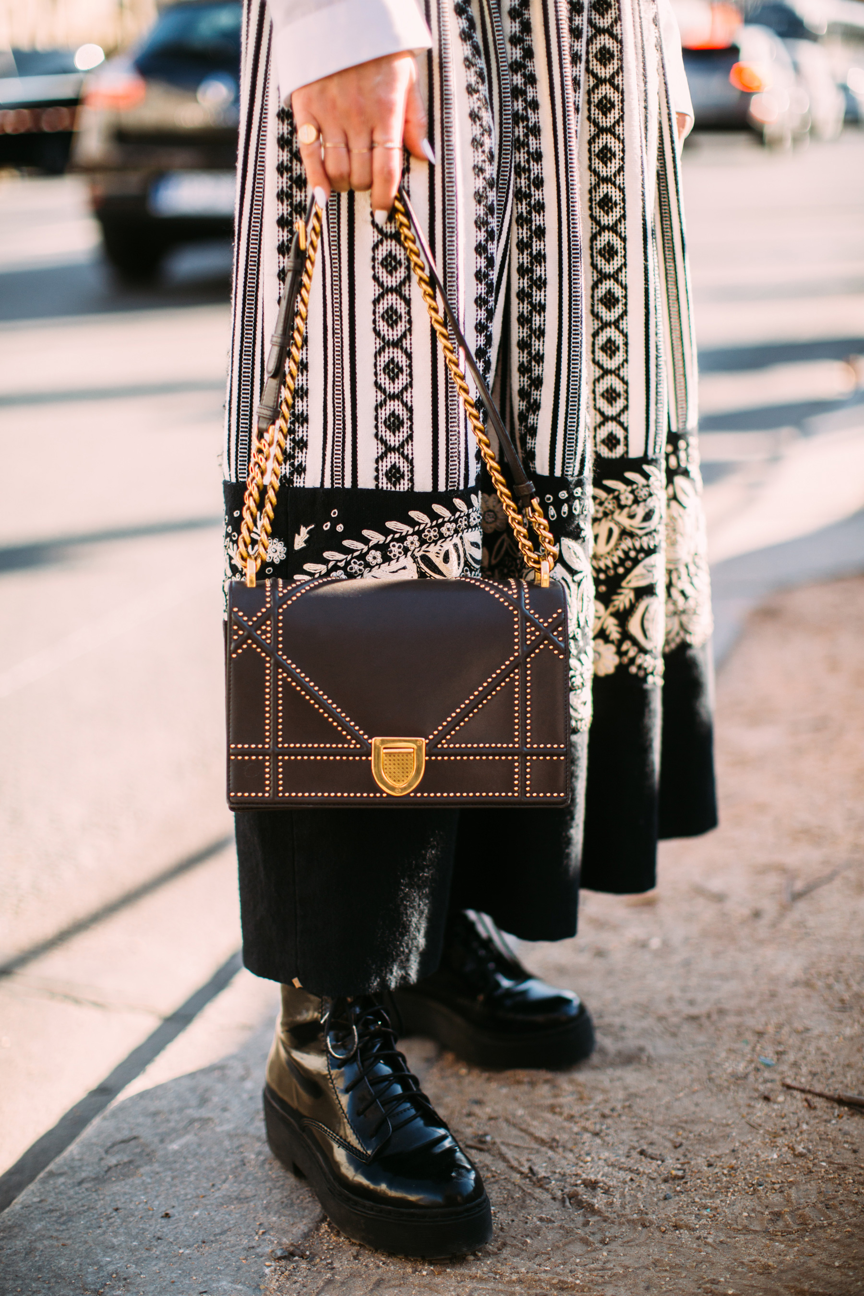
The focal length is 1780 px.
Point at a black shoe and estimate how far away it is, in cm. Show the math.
Location: (368, 1132)
Edge pixels: (282, 987), (451, 1254)
Size in the image = sqrt((451 - 282)**2 + (1254 - 987)**2) = 316 px
Real size ~ 23.8 cm
Distance from the camera = focal length * real size / size in the image = 1780 * 23.8 / 316 = 134.1 cm
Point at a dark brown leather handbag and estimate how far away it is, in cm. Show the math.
Location: (393, 639)
Edge pixels: (315, 204), (419, 800)
Size in the image = sqrt((419 - 315)**2 + (800 - 204)**2) = 605 px
Real size ~ 42.2 cm
Distance from the camera = focal length * real size / size in the image = 1780 * 42.2 / 605 = 124.2 cm
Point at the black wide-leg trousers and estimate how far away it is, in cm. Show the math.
Location: (395, 888)
Edge pixels: (242, 909), (577, 862)
Size in the image = sqrt((577 - 242)**2 + (909 - 862)**2) = 338 px
Real size ~ 25.4 cm
Distance from the camera = focal length * real size / size in the image = 1780 * 25.4 / 338 = 133.8 cm
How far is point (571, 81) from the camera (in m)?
1.316
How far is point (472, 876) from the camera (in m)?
1.484
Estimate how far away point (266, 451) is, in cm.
126.3
